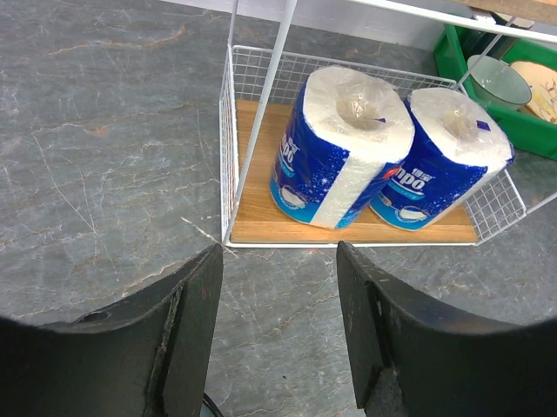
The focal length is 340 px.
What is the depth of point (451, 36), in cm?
55.2
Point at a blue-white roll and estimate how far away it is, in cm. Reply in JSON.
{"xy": [346, 139], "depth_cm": 25.8}
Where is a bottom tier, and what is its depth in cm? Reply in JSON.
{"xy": [262, 223], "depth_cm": 33.5}
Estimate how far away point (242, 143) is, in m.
0.381
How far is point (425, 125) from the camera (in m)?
0.299
